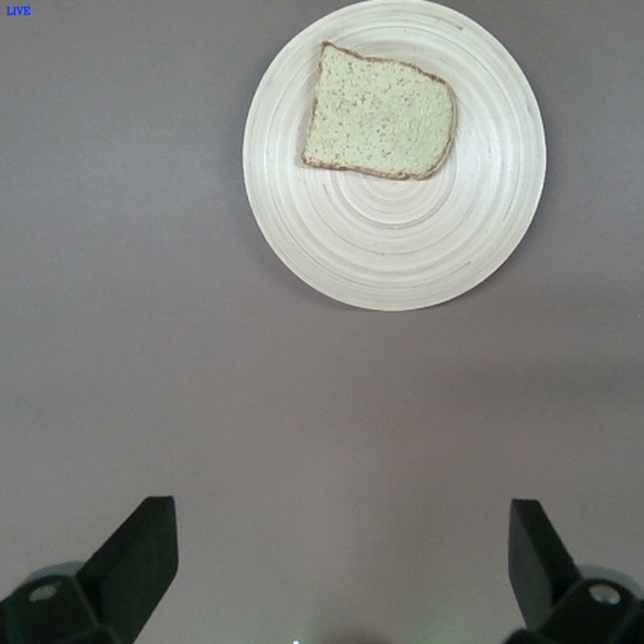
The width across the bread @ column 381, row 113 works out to 14 cm.
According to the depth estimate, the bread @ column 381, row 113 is 56 cm from the camera.
